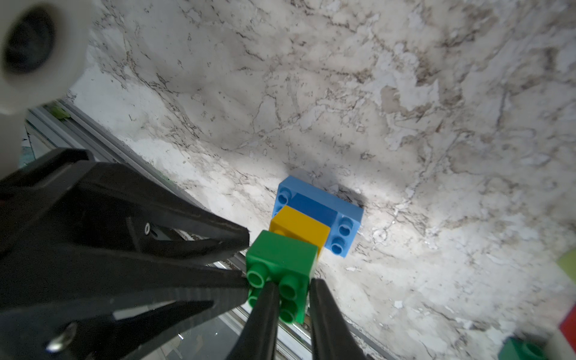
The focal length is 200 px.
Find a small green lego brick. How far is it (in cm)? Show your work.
Pixel: (280, 258)
Edge pixels: (247, 270), (309, 284)
Size in pixels = sqrt((309 - 247)**2 + (284 - 270)**2) = 64 px
True size ~ 2.8 cm
Distance from the camera = focal length * true size / size in pixels = 200 * 2.8 / 64 = 8.8 cm
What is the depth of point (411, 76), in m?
0.115
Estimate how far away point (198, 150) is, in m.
0.206
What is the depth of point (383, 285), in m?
0.163
